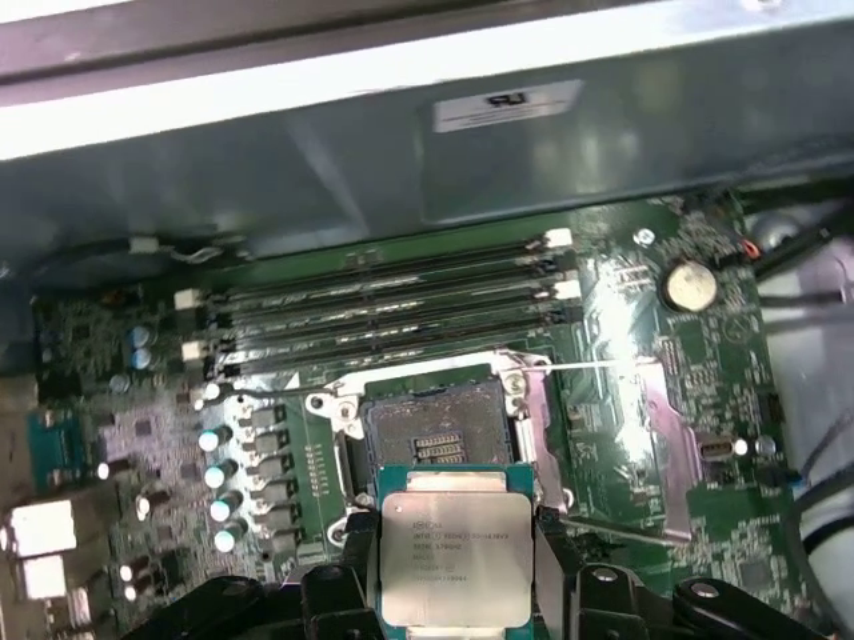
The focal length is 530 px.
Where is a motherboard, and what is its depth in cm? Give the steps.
Location: (582, 346)
Edge pixels: (40, 490), (777, 400)
Span in pixels = √((777 - 40)² + (490 - 400)²) = 742 px
True span ≈ 30.1 cm
Distance = focal length × true span / span in pixels = 530 × 30.1 / 742 = 21.5 cm
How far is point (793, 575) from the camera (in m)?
0.218
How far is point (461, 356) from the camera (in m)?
0.219
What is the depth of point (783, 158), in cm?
19.9
